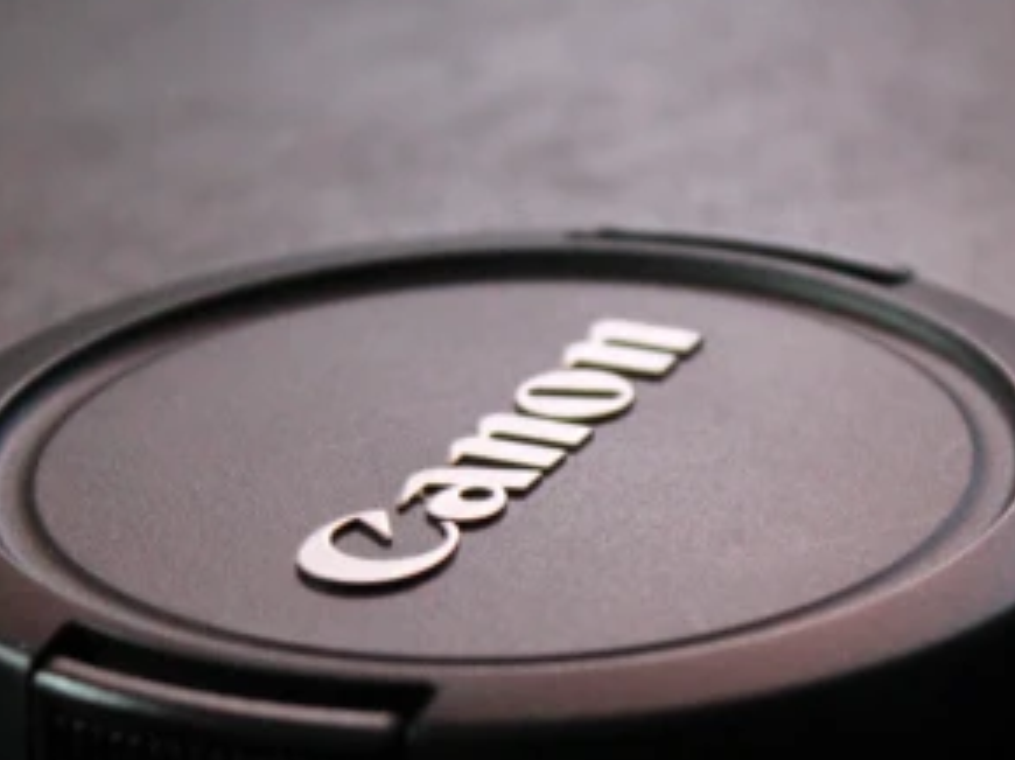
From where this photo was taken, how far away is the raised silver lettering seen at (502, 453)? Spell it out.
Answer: twenty-one centimetres
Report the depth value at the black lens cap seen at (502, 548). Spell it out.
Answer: twenty centimetres
